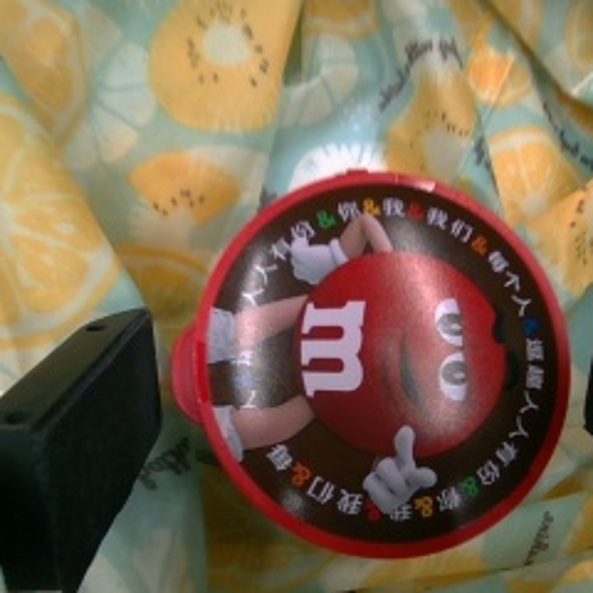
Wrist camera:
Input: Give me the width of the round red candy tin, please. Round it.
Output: Something like 6 cm.
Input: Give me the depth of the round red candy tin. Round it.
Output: It's roughly 9 cm from the lens.
